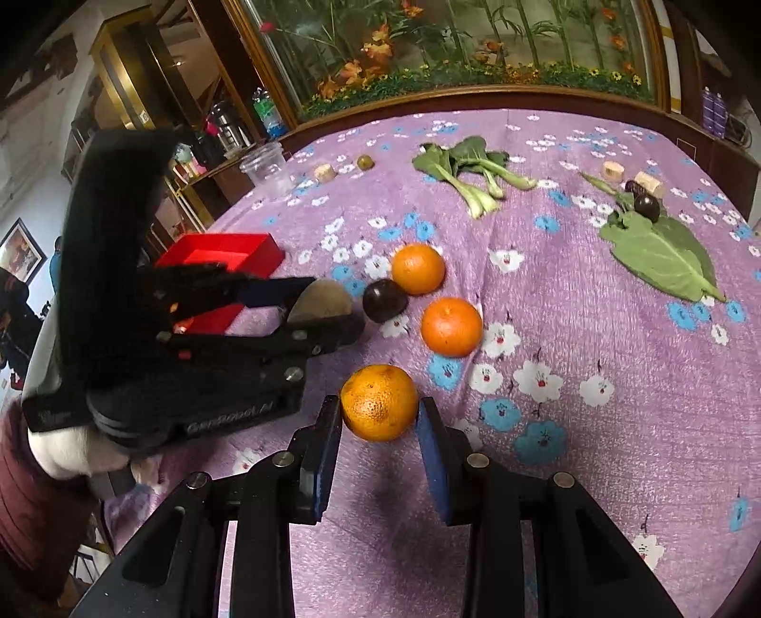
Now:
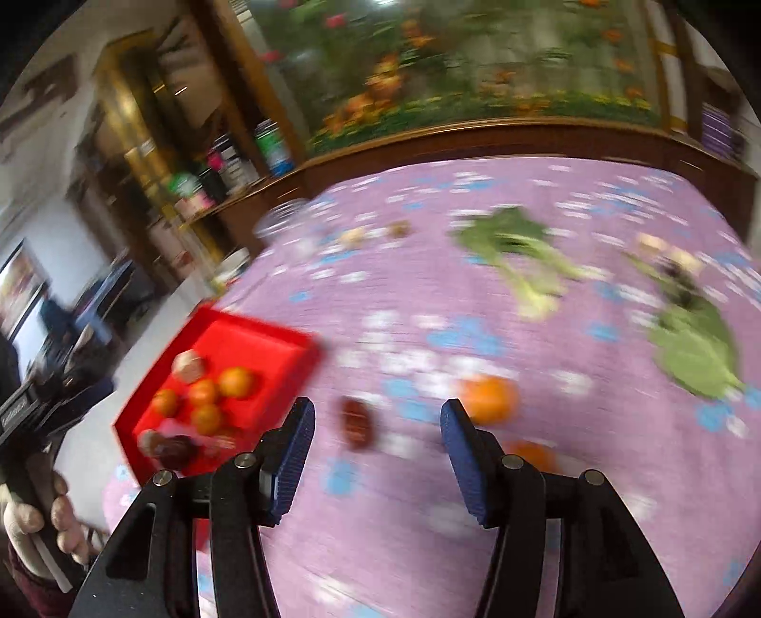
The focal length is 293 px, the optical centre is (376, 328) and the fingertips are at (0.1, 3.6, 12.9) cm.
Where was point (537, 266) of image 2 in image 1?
[487, 180]
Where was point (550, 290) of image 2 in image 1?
[495, 194]
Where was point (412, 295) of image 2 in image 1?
[365, 207]
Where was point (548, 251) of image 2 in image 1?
[497, 168]
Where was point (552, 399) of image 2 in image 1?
[487, 273]
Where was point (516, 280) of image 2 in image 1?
[464, 190]
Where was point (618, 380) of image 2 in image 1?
[564, 264]
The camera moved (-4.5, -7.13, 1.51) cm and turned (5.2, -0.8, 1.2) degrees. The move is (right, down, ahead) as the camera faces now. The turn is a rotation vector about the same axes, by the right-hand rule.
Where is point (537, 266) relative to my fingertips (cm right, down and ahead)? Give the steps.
Same point in image 1: (487, 180)
Lens distortion: too large to triangulate
Estimated depth ≈ 26.0 cm
Right of the camera ≈ 16.4 cm
Down from the camera ≈ -6.2 cm
From the fingertips = (right, down, depth) - fingertips = (16.4, -6.2, 26.0) - (0.1, 3.6, 12.9) = (16.3, -9.8, 13.1) cm
Between the fingers? no
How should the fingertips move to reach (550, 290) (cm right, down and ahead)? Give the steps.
Same point in image 1: (495, 194)
Lens distortion: too large to triangulate
Estimated depth ≈ 22.8 cm
Right of the camera ≈ 15.7 cm
Down from the camera ≈ -3.4 cm
From the fingertips = (right, down, depth) - fingertips = (15.7, -3.4, 22.8) - (0.1, 3.6, 12.9) = (15.6, -7.0, 9.9) cm
Between the fingers? no
